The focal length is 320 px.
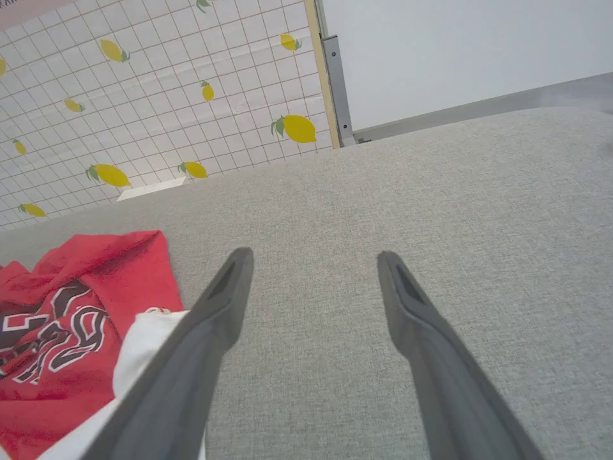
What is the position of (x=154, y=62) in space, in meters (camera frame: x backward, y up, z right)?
(-0.749, 0.404, -0.365)

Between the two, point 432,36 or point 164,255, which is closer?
point 164,255

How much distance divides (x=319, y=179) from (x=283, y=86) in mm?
550

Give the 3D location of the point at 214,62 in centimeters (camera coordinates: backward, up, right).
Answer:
(-75.3, 40.5, -21.9)

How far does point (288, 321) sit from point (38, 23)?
92.6cm

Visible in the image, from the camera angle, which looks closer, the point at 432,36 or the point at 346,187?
the point at 346,187

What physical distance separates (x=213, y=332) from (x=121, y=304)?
0.214 meters

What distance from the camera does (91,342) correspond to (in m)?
0.223

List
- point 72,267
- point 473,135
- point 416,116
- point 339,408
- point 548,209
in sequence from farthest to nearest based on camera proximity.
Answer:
1. point 416,116
2. point 473,135
3. point 72,267
4. point 548,209
5. point 339,408

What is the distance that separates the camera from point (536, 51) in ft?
3.033

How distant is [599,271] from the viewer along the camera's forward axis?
195 millimetres

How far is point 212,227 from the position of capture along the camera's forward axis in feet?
1.038

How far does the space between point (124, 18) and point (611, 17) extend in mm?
1312

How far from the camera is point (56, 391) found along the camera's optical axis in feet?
0.661

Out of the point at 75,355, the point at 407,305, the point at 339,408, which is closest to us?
the point at 407,305

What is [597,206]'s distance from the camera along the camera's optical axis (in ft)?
0.768

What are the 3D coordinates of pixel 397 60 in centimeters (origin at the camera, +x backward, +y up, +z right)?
(-93.2, 50.5, 27.3)

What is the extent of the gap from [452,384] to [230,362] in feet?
0.546

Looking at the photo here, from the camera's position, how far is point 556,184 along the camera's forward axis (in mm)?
258

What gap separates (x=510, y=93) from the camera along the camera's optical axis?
100.5cm

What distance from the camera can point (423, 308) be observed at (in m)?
0.082

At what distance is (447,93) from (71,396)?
3.735 ft

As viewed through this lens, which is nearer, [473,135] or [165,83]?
[473,135]
